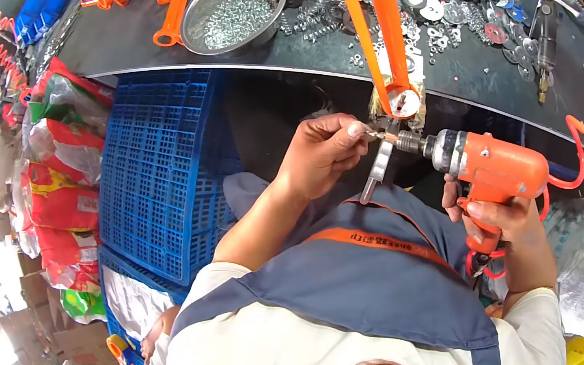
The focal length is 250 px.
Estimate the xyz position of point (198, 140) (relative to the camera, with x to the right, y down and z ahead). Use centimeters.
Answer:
(-24.7, -10.5, 61.5)

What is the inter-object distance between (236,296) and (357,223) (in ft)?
0.684

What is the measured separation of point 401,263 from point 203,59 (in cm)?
45.0

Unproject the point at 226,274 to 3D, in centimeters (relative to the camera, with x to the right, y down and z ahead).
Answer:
(-8.4, 11.3, 28.8)

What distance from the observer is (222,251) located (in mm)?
368

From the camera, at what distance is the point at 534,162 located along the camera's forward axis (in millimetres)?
121

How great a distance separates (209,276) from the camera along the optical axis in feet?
0.953

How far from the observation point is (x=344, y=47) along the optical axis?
1.158 feet

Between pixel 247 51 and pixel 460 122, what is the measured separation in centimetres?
80.1

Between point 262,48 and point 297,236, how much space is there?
0.328 m

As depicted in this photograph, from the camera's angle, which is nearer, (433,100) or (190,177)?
(190,177)

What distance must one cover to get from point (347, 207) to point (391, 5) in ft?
1.044

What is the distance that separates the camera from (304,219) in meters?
0.438

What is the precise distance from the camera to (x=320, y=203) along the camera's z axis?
1.513ft

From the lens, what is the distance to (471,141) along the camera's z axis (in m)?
0.157

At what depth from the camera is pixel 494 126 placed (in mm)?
579

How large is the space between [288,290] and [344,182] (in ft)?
1.017

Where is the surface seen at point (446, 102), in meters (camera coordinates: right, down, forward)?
(0.573, -0.299, 0.769)

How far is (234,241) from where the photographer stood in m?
0.349
